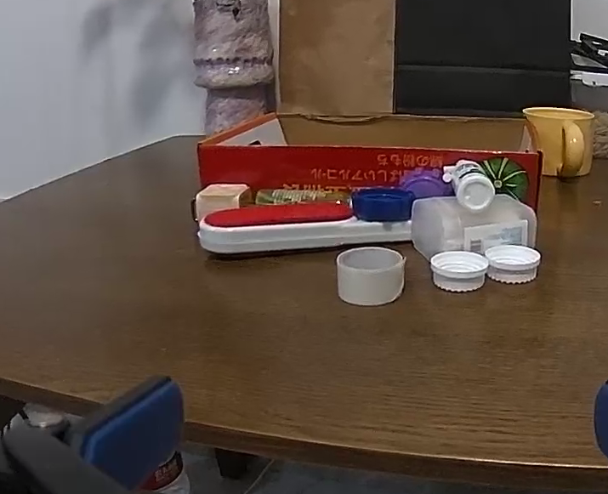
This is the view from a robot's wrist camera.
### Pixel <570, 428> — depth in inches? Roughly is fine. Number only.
11

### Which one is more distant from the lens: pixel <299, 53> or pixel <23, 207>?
pixel <299, 53>

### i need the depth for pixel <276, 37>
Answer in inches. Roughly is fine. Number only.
41

